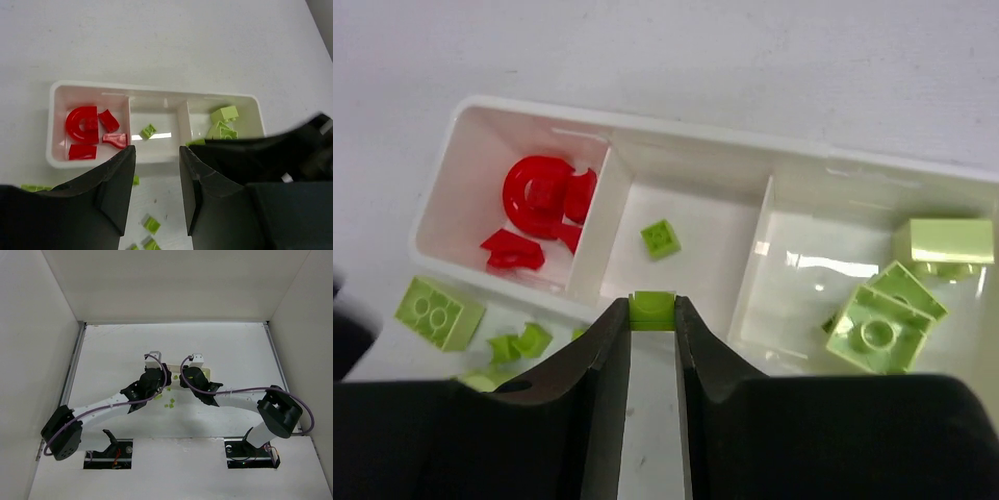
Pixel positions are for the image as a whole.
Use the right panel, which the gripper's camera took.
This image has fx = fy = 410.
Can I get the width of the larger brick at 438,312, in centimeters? It's about 3.3 centimeters across.
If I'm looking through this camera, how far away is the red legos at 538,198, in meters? It's 0.248 meters away.
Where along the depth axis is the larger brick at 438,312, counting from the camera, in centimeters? Somewhere near 25.7 centimeters.
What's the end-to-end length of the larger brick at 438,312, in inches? That's around 2.1 inches.
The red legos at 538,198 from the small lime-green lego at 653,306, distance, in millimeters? roughly 135 millimeters
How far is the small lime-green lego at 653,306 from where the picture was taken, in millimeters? That's 147 millimeters.
